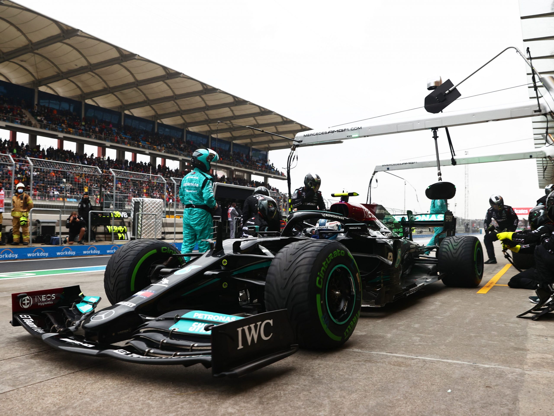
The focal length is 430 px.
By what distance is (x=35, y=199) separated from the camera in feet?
46.6

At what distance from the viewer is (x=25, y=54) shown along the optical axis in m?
23.5

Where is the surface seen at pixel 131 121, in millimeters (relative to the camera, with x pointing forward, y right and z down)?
(35812, -12245, -7227)

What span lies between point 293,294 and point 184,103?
104 ft

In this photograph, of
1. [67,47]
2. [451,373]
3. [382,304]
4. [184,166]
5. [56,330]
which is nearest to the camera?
[451,373]

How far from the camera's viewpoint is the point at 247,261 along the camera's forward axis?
3.27 m

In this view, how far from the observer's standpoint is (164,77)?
87.6 ft

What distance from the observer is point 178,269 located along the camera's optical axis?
10.3 feet

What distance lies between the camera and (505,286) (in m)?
6.26

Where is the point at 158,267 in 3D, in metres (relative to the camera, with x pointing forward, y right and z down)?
(3.45, -0.96, 0.48)

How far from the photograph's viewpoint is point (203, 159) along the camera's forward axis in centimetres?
563

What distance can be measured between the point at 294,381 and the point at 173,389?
647 mm

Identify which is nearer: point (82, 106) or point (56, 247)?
point (56, 247)

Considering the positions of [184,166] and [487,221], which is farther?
[184,166]

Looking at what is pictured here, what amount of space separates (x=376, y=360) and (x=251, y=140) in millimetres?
42811

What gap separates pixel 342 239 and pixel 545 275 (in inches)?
78.8

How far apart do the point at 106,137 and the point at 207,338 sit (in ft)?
107

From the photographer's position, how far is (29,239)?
12227mm

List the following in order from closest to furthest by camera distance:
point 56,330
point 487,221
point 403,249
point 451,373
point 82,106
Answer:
point 451,373 → point 56,330 → point 403,249 → point 487,221 → point 82,106

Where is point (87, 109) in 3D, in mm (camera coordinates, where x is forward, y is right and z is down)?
(32812, -14551, -7604)

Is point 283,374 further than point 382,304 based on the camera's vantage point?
No

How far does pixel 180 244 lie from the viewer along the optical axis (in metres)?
15.1

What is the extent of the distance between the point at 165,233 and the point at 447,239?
1257 cm
